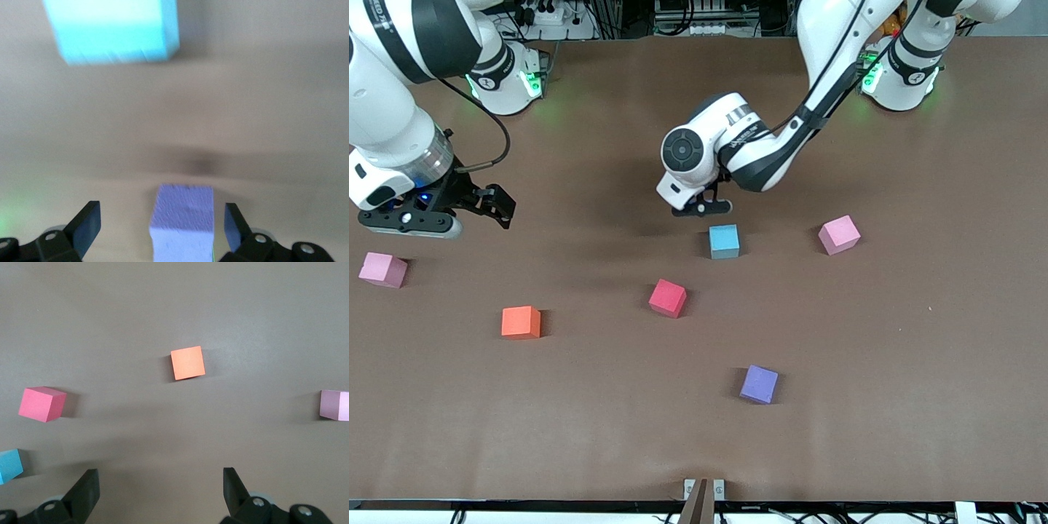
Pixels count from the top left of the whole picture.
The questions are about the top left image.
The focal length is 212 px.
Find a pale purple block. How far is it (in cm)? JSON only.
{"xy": [182, 221], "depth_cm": 18.0}
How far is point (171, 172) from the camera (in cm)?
22.1
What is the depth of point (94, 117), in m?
0.20
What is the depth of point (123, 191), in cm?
24.5
